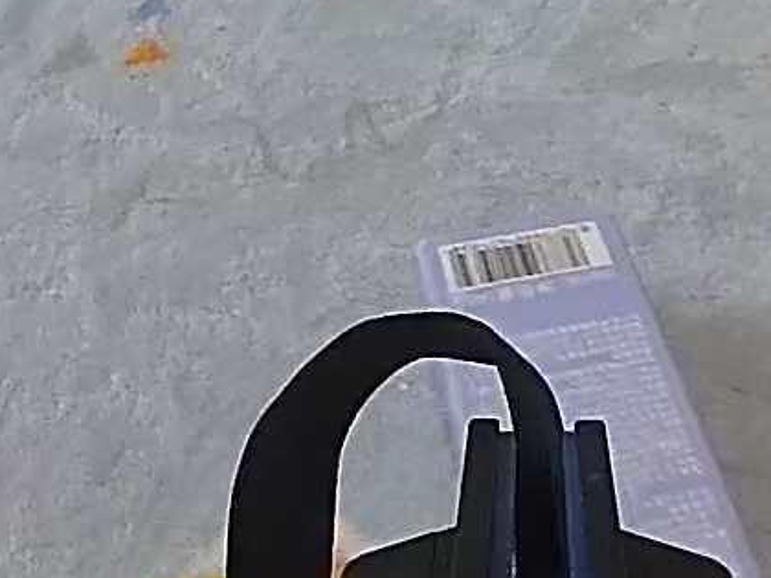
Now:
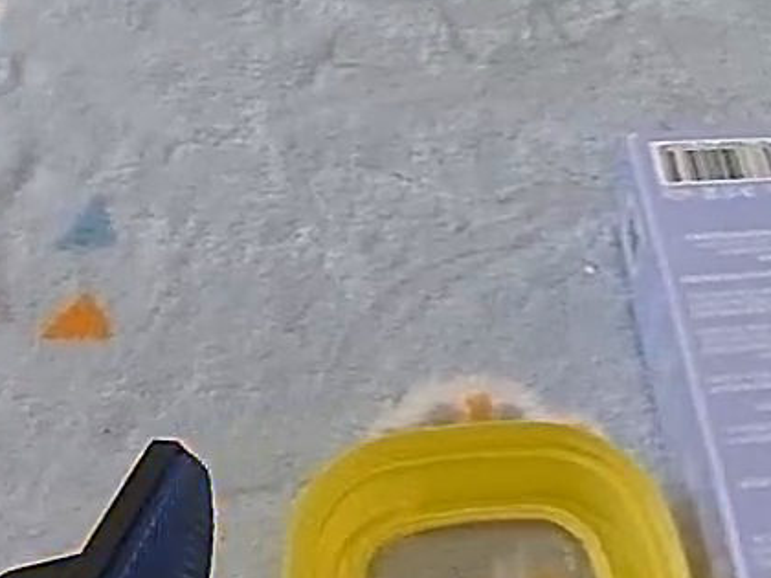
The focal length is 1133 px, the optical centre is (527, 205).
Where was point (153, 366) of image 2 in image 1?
out of view
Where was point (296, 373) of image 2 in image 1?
[108, 526]
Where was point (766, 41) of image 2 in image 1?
[595, 115]
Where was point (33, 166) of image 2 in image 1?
out of view
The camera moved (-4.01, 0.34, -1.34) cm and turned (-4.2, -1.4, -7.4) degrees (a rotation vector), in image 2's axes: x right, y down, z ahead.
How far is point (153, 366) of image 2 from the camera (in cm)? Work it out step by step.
Same point in image 1: out of view, so can't triangulate
Depth by eye ~ 24.0 cm
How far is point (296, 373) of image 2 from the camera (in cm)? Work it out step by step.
Same point in image 1: (108, 526)
Lens distortion: too large to triangulate
Depth by eye ~ 24.3 cm
